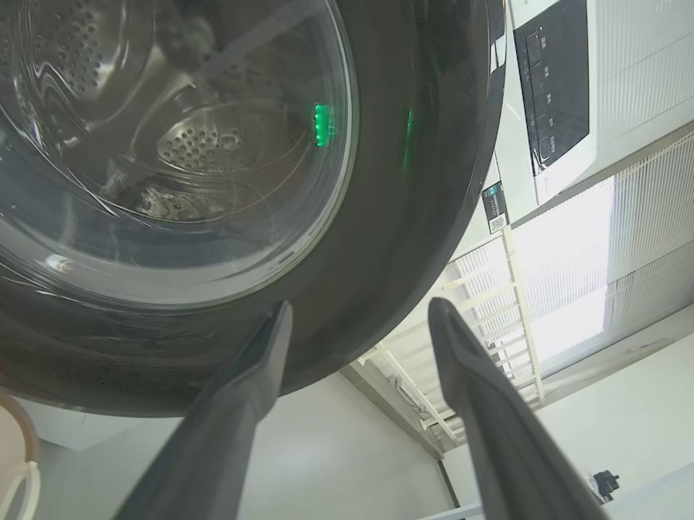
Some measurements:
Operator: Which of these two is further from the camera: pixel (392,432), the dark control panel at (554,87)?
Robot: Pixel (392,432)
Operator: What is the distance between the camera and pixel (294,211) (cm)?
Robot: 34.2 cm
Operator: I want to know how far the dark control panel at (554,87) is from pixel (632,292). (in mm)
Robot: 2479 mm
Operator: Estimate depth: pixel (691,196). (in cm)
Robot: 178.1 cm
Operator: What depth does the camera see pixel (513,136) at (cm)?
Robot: 36.0 cm
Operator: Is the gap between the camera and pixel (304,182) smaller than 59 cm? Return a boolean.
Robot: True
